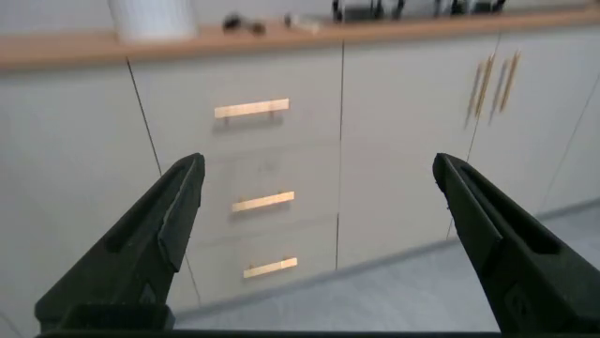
**Question:** How far does the drawer seen at (221, 261) extend at its longest?
**Answer:** 0.402 metres.

**Question:** How far is the drawer seen at (221, 261) from where the picture was taken?
**Answer:** 0.819 metres.

